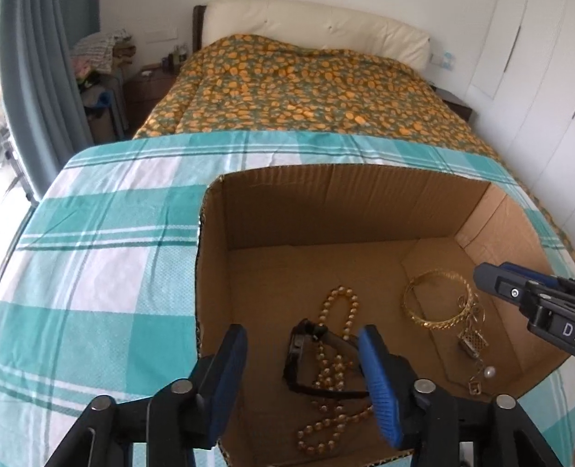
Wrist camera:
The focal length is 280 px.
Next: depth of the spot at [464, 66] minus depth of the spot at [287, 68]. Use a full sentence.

Compared with the spot at [287, 68], the spot at [464, 66] is farther from the lens by 40 cm.

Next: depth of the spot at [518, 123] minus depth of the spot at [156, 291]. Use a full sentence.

Compared with the spot at [156, 291], the spot at [518, 123] is farther from the lens by 132 cm.

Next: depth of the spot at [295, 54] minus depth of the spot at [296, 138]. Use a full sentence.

Compared with the spot at [296, 138], the spot at [295, 54] is farther from the lens by 112 cm.

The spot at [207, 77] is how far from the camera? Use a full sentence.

Relative to the camera, the spot at [207, 77] sits at a depth of 142 cm.

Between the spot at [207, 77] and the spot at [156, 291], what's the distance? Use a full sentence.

The distance from the spot at [207, 77] to the spot at [156, 291] is 156 cm.

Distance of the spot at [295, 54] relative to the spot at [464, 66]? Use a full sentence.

The real-world distance between the spot at [464, 66] and the spot at [295, 54] is approximately 163 cm.

